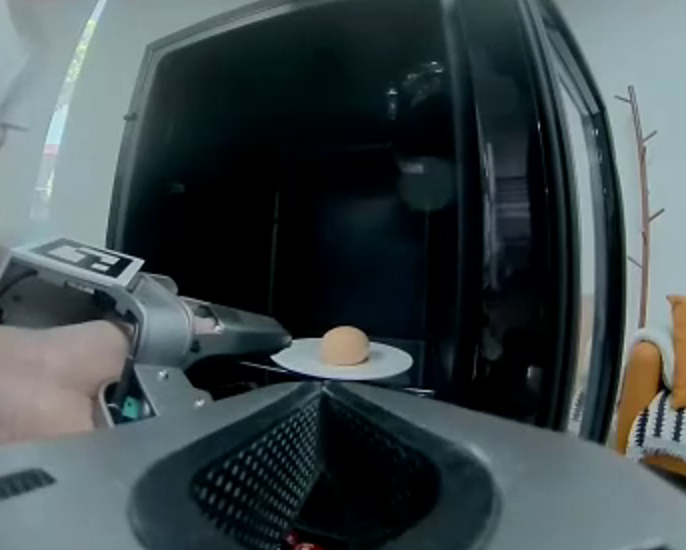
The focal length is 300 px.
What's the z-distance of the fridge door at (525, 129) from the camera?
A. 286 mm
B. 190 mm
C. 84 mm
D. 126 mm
D
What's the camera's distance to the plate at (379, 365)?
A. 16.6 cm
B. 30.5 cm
B
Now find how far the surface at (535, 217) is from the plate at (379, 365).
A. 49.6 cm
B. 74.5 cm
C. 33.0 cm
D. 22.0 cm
D
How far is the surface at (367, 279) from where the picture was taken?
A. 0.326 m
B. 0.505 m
B
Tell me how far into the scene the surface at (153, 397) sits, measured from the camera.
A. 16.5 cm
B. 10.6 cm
B
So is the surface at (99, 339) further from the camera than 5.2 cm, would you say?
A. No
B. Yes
B
